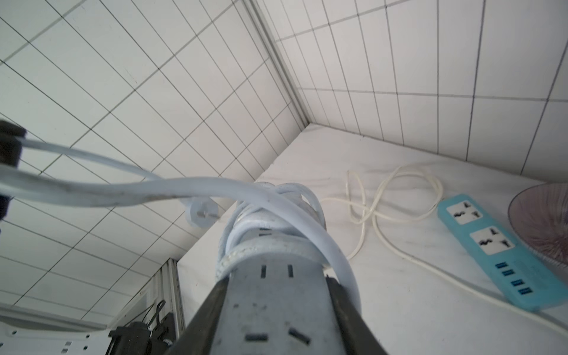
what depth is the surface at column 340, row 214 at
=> About 48 centimetres.
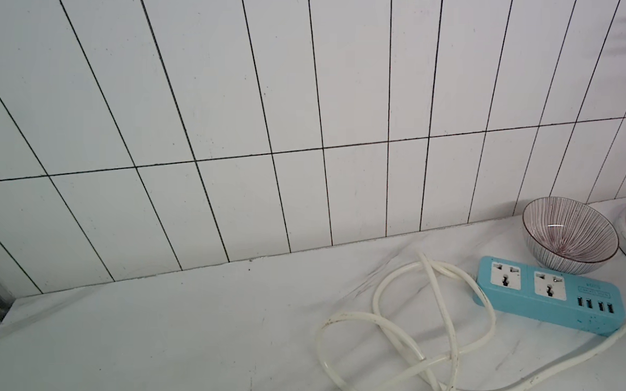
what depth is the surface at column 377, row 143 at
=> About 41 centimetres.
